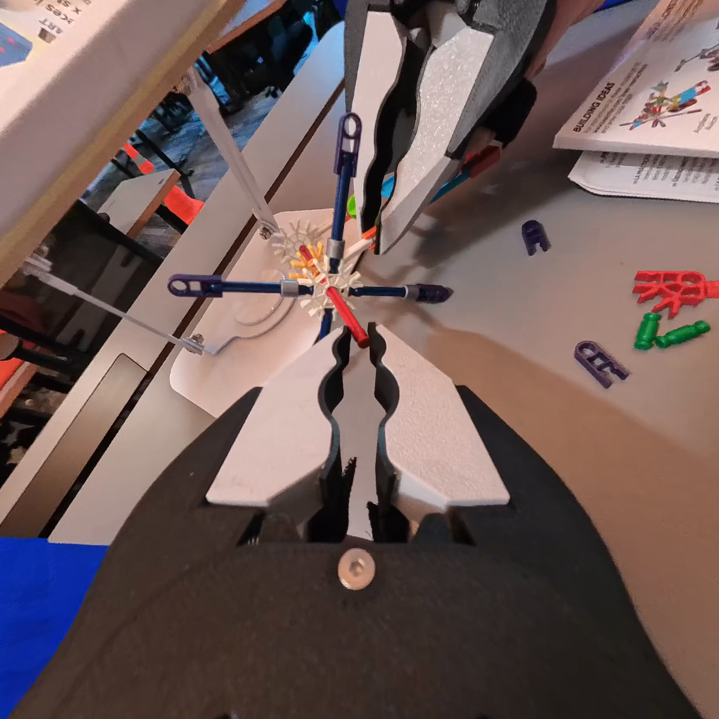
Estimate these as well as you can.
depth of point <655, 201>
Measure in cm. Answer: I'd say 16.7 centimetres.
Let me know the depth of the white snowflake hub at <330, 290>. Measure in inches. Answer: I'd estimate 6.5 inches.
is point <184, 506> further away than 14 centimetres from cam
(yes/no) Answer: no
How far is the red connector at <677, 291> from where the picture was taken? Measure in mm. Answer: Estimated at 143 millimetres.
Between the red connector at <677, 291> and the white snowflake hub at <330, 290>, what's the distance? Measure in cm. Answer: Somewhere around 16.8 centimetres.
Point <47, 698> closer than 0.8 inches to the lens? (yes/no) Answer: no
